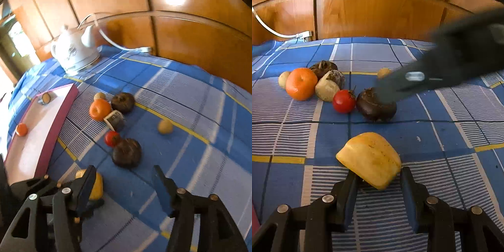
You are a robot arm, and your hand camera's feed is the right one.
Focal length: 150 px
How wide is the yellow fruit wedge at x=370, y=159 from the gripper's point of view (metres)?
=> 0.043 m
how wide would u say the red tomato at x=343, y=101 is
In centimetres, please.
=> 2.6 cm
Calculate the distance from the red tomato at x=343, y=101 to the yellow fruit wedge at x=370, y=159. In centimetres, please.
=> 7.9 cm
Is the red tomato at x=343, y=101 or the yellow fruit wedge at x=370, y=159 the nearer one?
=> the yellow fruit wedge
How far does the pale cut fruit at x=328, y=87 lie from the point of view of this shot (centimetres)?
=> 16.1 cm
